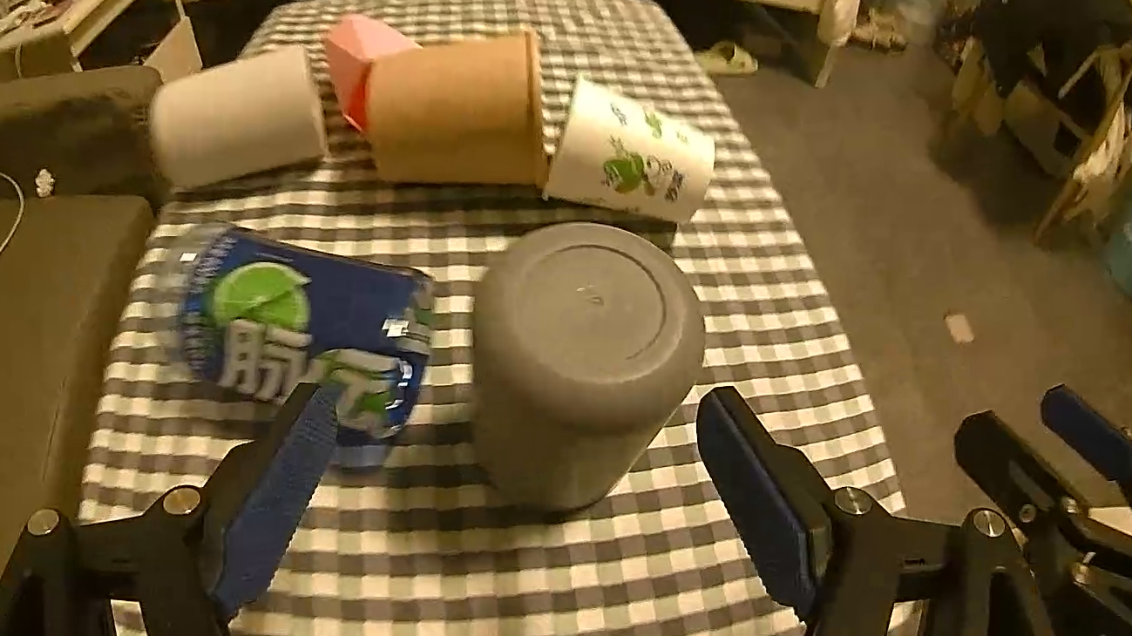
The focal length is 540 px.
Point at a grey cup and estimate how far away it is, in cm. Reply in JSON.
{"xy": [579, 359], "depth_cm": 13.2}
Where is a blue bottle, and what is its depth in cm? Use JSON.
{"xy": [301, 324], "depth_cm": 17.5}
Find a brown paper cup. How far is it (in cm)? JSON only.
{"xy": [457, 119], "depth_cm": 25.7}
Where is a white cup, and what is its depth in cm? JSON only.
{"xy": [235, 128], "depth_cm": 26.8}
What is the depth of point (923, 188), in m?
1.177
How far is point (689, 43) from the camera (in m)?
1.475
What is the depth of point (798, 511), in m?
0.068
